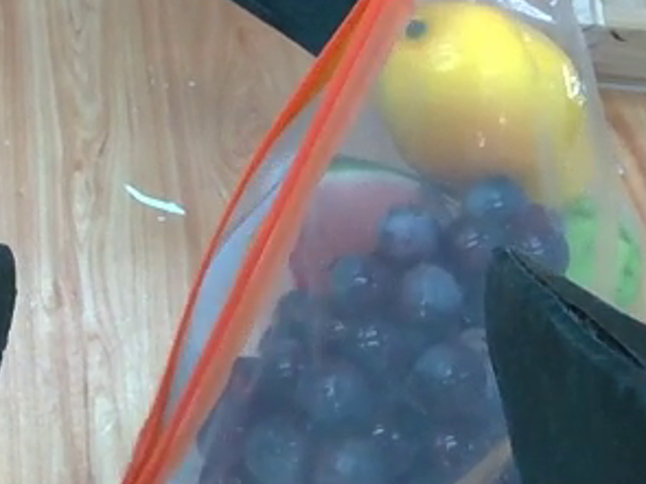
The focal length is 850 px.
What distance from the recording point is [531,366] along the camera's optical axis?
0.127 meters

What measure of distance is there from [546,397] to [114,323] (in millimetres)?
311

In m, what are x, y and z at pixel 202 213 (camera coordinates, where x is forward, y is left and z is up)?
(0.429, 0.061, 0.015)

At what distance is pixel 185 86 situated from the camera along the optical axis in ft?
1.506

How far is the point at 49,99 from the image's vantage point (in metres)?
0.450

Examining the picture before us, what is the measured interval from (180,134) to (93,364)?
12.8cm

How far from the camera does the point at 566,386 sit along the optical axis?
112 millimetres

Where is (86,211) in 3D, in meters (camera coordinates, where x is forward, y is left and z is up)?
(0.425, 0.119, 0.016)

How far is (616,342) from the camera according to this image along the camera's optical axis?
103 mm

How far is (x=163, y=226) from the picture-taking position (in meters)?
0.425

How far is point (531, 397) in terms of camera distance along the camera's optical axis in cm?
12.8

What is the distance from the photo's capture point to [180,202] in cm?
43.0

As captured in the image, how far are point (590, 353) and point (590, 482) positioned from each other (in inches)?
0.60

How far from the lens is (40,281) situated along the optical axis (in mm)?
409

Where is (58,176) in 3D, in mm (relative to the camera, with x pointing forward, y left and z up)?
(432, 137, 34)

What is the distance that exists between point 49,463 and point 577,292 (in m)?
0.311
